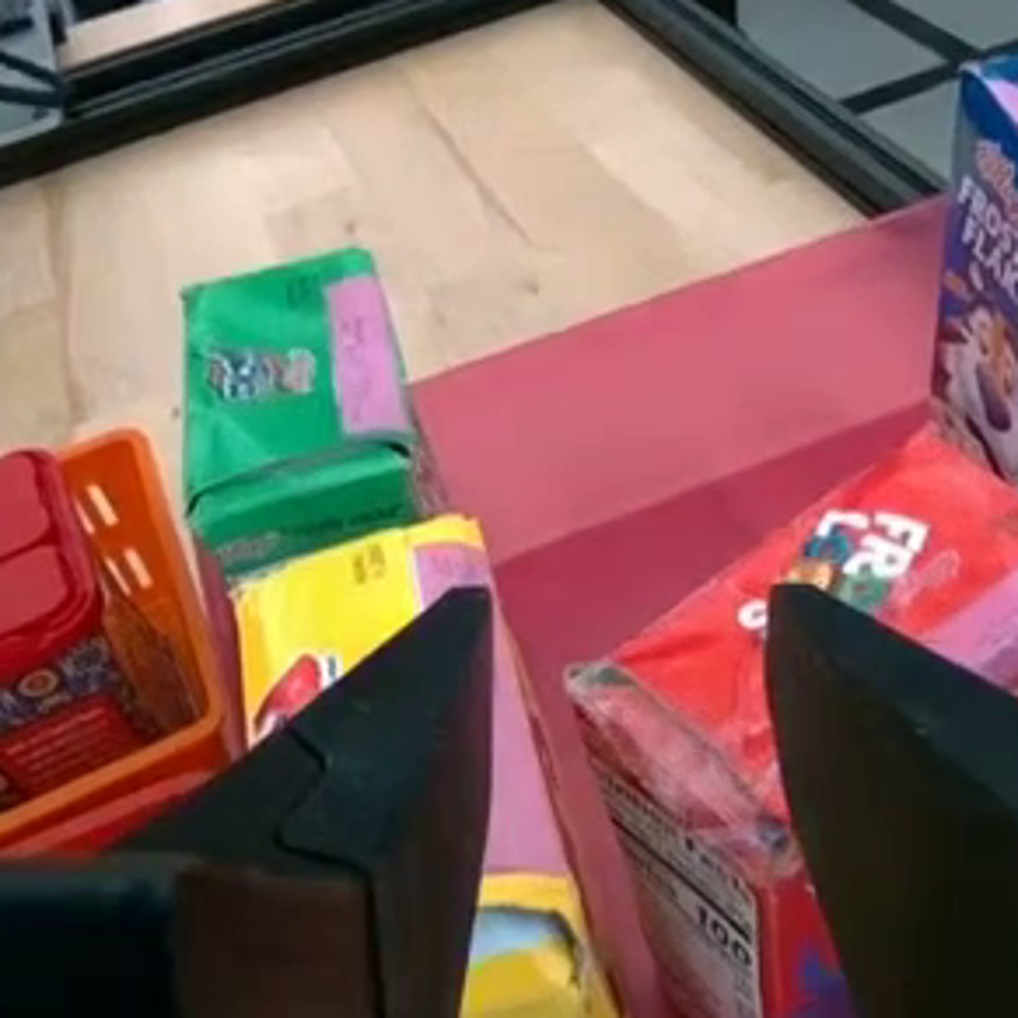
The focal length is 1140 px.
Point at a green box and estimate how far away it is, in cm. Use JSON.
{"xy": [306, 477], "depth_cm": 19.5}
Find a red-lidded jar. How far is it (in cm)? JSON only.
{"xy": [26, 662], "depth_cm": 23.2}
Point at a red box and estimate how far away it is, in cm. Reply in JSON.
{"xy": [925, 540], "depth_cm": 15.9}
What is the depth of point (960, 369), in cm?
28.8
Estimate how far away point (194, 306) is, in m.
0.24
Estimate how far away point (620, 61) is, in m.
0.54
